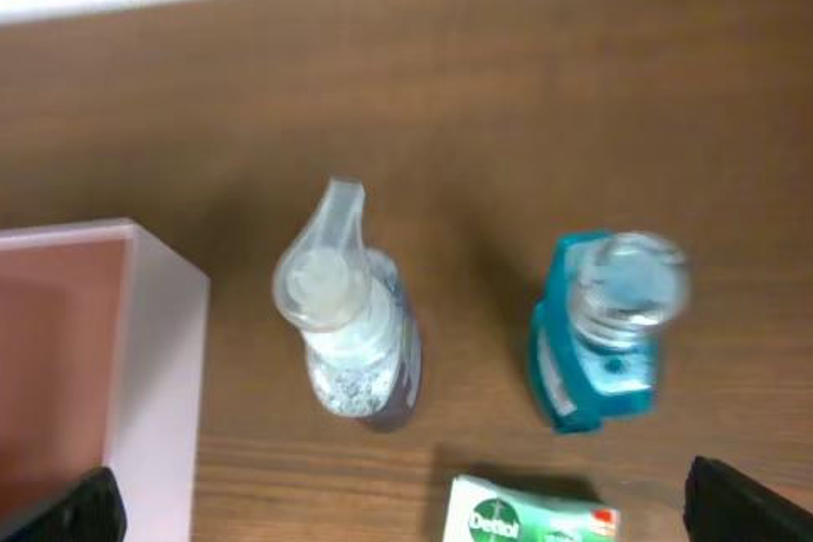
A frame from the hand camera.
Suppose a straight sweep across the picture passes the pale pump bottle at (339, 292) and then the blue mouthwash bottle at (615, 297). Does it end on the right or left side?
=> right
If the pale pump bottle at (339, 292) and the blue mouthwash bottle at (615, 297) traded places, would the pale pump bottle at (339, 292) end up to the left or right of the blue mouthwash bottle at (615, 297)?
=> right
